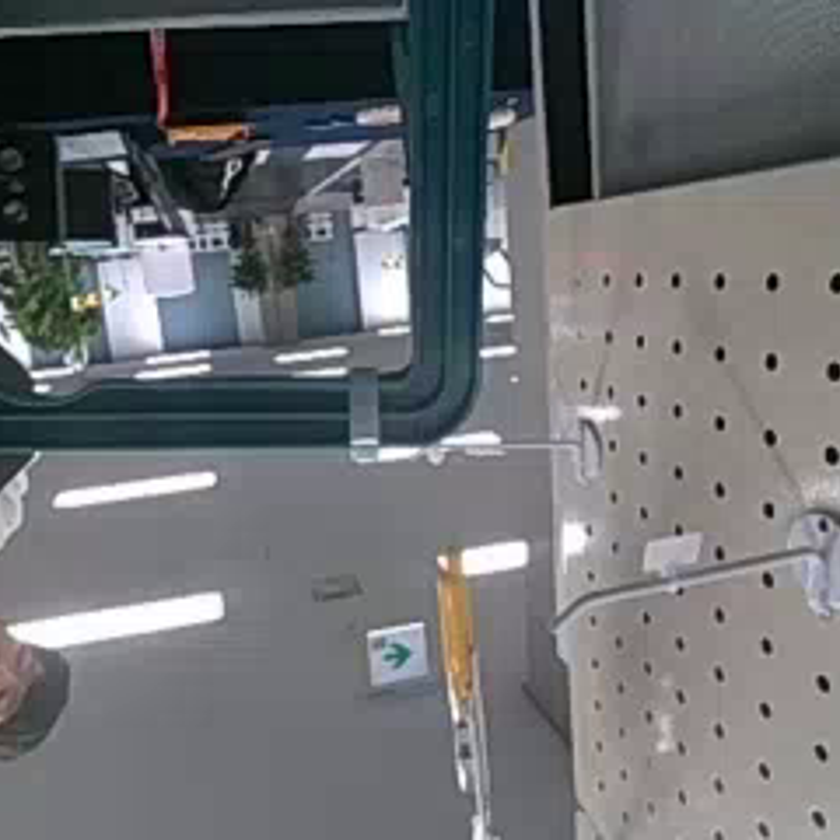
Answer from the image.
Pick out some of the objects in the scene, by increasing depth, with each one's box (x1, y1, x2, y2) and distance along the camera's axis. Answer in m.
ceiling light: [10, 592, 224, 651], 3.466 m
ceiling light: [52, 472, 217, 511], 4.208 m

